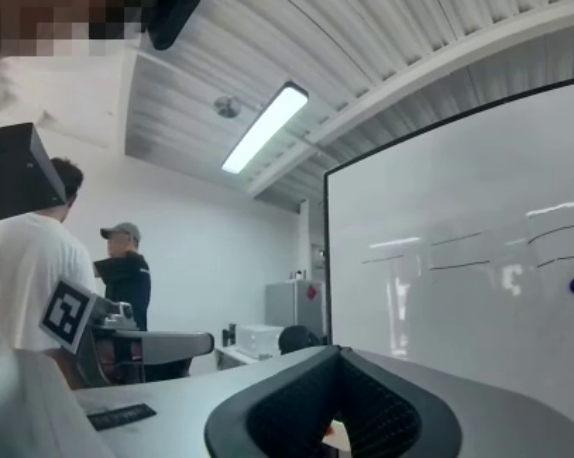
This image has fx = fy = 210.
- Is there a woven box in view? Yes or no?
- no
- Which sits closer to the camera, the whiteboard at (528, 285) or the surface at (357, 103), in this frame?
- the whiteboard at (528, 285)
